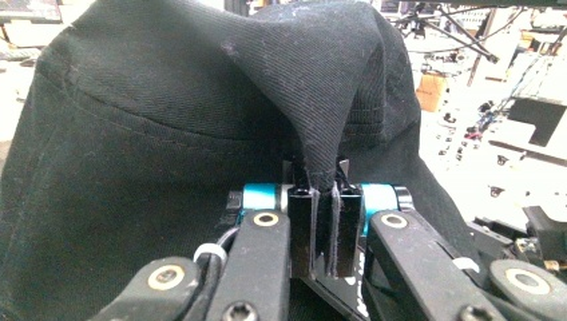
Operator: Find the distance between pixel (23, 55) and the camera.
Robot: Approx. 4.4 feet.
Operator: Depth comparison between pixel (40, 18) and pixel (338, 268): which is farther?
Robot: Pixel (40, 18).
Operator: distance camera pixel (22, 64)
Robot: Approx. 4.1 feet.
